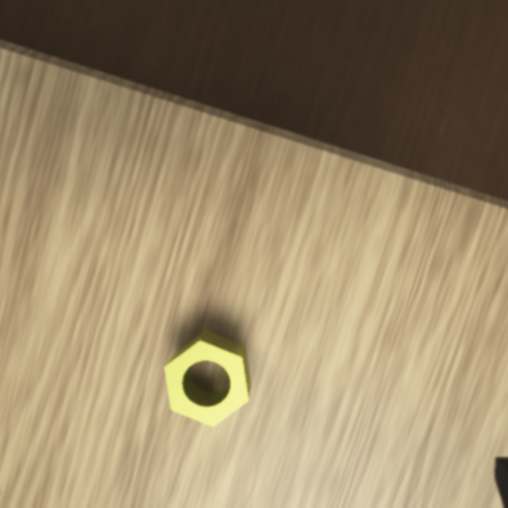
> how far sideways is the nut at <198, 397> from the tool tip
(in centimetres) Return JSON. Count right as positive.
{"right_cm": -1.8}
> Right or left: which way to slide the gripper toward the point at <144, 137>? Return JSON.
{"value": "left"}
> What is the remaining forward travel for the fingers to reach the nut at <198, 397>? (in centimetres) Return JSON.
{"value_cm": 6.2}
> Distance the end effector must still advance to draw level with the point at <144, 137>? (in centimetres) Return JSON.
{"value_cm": 7.8}
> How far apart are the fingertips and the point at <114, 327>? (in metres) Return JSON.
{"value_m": 0.082}
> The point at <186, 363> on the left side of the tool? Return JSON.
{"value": true}
